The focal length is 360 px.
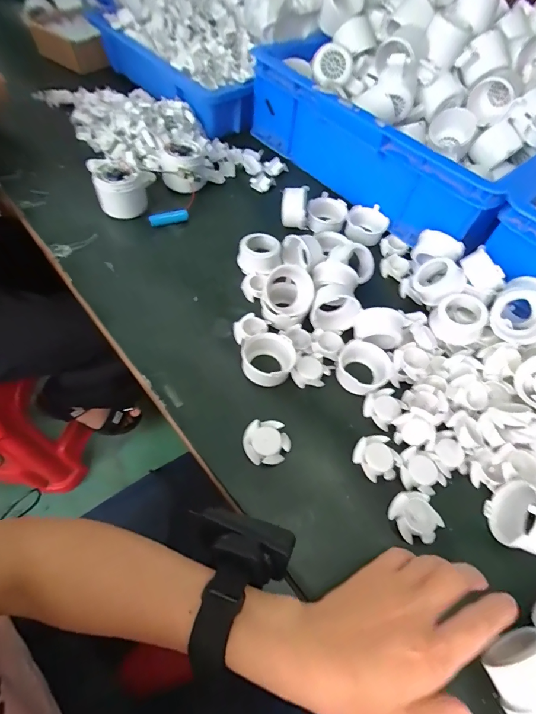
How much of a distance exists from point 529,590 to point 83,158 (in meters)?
0.73

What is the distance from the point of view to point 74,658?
1.198 feet

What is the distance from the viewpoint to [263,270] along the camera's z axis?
447 mm

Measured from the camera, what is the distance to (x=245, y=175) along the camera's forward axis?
22.47 inches

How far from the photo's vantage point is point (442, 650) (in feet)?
0.71

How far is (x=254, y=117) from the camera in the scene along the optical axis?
584mm

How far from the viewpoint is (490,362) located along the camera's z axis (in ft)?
1.24

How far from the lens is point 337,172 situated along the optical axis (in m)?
0.67

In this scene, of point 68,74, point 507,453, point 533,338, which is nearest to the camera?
point 507,453

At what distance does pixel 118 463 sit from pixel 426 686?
94.7 centimetres

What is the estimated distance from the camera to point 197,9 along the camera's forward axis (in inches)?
25.19

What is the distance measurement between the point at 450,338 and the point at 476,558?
212 millimetres

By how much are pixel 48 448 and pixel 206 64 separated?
31.71 inches

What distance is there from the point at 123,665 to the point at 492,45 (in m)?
0.90

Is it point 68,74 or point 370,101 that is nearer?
point 370,101

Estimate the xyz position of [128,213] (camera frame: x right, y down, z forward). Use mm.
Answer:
(-194, -201, 509)

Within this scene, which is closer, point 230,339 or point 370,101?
point 230,339

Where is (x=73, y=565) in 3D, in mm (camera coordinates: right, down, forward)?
(-130, 139, 244)

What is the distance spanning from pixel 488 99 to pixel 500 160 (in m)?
0.10

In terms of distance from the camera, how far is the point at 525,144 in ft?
1.67

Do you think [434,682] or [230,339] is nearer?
[434,682]

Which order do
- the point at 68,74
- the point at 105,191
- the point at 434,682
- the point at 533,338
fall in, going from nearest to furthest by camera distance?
the point at 434,682 < the point at 533,338 < the point at 105,191 < the point at 68,74

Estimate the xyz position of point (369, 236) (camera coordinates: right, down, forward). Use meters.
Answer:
(0.139, -0.165, 0.497)
